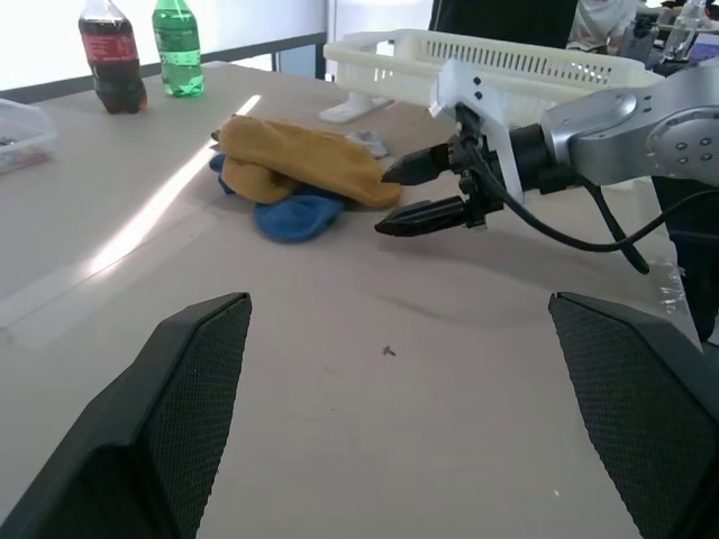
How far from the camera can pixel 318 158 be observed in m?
0.407

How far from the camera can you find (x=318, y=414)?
8.66 inches

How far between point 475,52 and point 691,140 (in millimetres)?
455

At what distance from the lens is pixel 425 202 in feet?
1.128

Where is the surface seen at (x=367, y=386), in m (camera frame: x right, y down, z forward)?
(0.006, 0.060, 0.235)

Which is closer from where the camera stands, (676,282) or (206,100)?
(676,282)

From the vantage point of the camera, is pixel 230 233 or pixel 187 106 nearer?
pixel 230 233

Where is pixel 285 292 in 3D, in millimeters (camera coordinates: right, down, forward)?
(-47, 13, 300)

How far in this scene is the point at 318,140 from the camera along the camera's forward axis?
42.5 centimetres

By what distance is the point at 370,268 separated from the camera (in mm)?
326

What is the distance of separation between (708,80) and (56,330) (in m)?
0.402

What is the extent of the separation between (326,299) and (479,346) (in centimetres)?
10.1

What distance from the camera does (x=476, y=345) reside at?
0.263 m

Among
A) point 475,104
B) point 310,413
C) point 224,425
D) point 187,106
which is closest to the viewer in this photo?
point 224,425

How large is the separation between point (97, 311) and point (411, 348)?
0.194m

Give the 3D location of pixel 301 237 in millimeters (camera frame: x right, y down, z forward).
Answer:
(-42, -28, 348)

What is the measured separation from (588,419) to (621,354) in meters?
0.021

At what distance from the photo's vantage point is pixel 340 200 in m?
0.396

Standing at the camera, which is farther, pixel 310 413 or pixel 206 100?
pixel 206 100

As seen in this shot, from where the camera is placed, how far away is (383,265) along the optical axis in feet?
1.080

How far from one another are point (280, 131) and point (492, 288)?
0.789ft

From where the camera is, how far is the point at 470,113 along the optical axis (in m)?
0.282

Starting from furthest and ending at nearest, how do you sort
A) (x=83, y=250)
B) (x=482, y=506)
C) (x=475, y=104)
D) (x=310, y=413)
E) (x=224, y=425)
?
(x=83, y=250) > (x=475, y=104) > (x=310, y=413) > (x=482, y=506) > (x=224, y=425)
